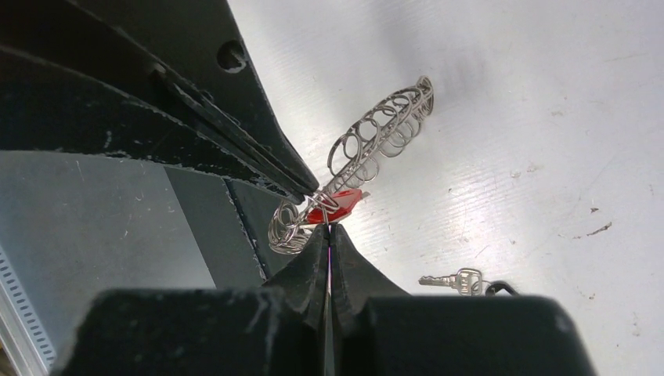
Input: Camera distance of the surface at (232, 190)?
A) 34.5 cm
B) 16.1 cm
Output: A
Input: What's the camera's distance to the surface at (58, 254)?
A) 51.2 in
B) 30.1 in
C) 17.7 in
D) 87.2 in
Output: C
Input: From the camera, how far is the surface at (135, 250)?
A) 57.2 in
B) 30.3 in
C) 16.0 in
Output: C
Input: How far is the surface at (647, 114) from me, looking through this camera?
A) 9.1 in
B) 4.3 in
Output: A
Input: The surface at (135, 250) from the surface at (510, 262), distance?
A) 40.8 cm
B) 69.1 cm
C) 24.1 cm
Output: A
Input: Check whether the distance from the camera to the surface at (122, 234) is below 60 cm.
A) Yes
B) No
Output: A
